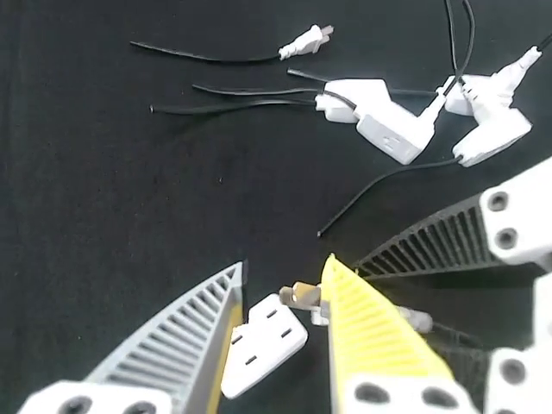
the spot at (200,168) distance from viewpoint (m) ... 0.276
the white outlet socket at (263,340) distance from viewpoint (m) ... 0.211
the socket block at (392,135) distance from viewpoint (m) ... 0.273
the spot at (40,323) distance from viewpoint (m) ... 0.214
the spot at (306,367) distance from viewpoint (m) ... 0.217
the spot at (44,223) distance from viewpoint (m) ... 0.243
